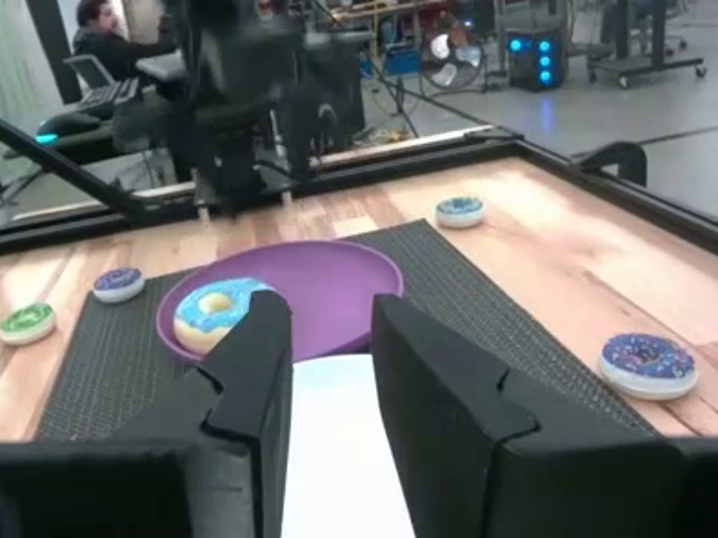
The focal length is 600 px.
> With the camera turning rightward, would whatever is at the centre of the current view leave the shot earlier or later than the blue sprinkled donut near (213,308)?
later
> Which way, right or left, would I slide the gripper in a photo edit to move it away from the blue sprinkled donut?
right
